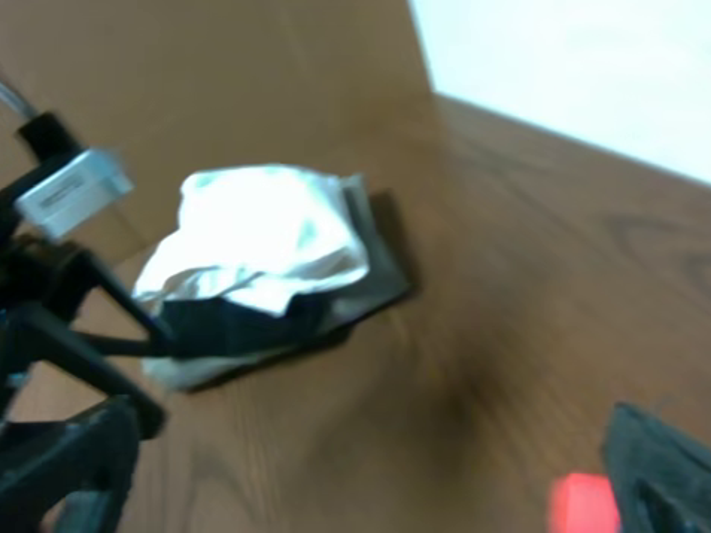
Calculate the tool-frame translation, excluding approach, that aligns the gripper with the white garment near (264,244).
Left 10.6 centimetres; down 10.8 centimetres.
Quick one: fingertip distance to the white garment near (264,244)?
About 39.2 centimetres.
